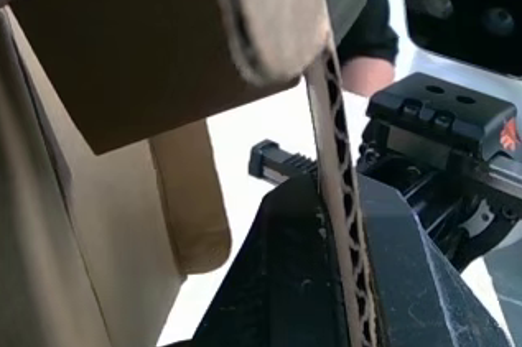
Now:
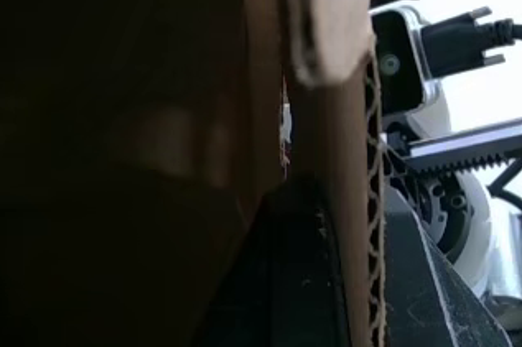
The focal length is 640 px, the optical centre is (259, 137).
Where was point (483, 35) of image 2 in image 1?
moved
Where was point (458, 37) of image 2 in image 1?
moved
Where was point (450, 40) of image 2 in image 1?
moved
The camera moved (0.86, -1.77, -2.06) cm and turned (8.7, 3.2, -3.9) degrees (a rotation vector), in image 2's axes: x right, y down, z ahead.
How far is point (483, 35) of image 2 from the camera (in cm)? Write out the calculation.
In image 1: it moved, so can't triangulate
Estimated depth ≈ 23.6 cm
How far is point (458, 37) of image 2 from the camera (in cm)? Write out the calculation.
In image 1: it moved, so can't triangulate
Estimated depth ≈ 23.9 cm
